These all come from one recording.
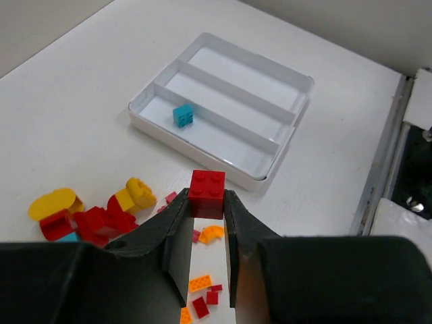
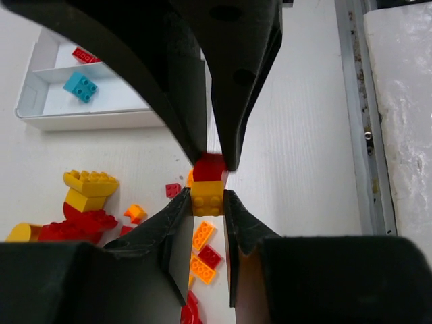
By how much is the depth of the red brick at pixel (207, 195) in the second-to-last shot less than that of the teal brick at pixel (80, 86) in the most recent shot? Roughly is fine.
25 cm.

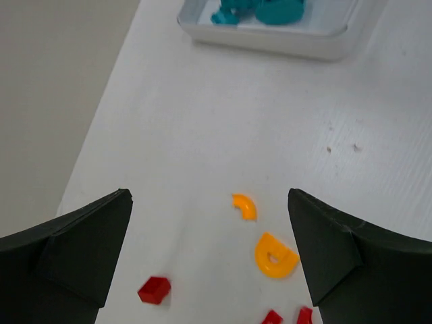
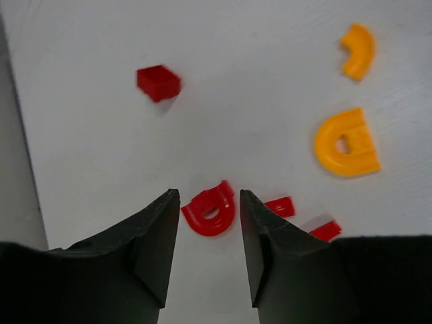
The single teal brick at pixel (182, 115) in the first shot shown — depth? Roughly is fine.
About 46 cm.

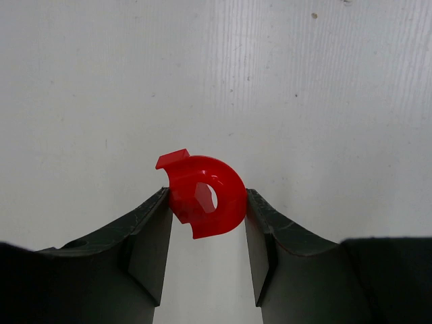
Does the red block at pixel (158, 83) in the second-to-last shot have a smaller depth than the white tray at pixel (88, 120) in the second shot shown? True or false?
True.

